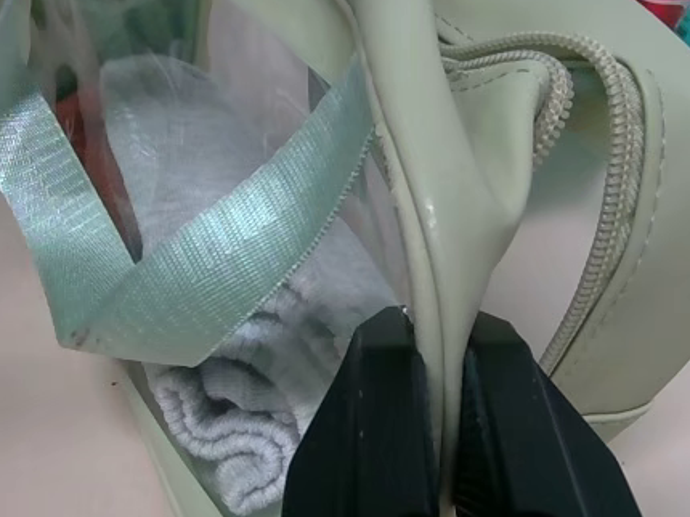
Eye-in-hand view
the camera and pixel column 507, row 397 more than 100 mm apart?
No.
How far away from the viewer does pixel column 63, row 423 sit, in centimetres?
19.5
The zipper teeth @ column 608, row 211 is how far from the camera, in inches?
3.5
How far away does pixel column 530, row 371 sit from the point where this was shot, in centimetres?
7.3
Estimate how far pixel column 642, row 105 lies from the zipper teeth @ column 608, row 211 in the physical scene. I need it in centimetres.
1.5
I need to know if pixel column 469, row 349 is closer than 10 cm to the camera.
Yes.
